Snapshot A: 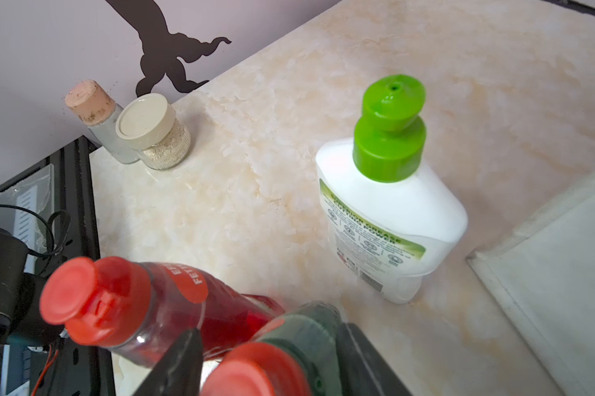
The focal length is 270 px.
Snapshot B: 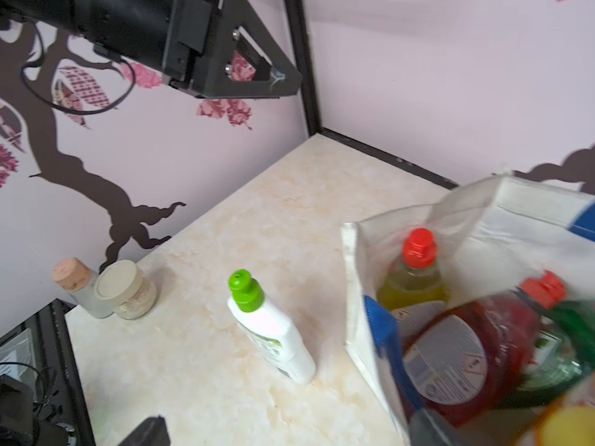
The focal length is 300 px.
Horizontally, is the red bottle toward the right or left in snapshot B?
right
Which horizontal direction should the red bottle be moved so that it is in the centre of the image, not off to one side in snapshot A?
right
